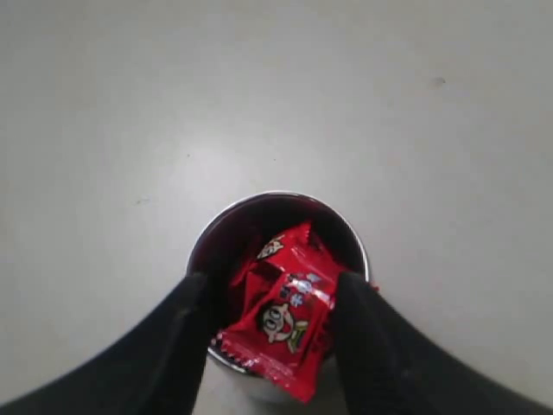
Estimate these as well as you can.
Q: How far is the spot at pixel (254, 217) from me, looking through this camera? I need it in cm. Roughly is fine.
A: 17cm
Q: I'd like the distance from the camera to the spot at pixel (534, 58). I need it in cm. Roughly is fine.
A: 28cm
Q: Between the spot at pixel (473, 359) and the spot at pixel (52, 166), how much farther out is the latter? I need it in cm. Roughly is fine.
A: 11cm
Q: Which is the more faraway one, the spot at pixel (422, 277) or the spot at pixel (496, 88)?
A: the spot at pixel (496, 88)
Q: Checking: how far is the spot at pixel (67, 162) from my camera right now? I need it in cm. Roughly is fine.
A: 30cm
